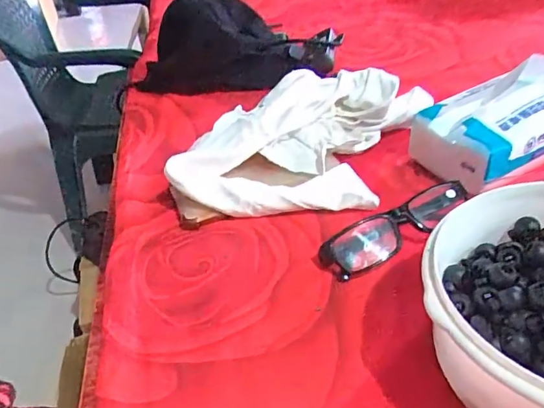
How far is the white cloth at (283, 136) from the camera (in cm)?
48.3
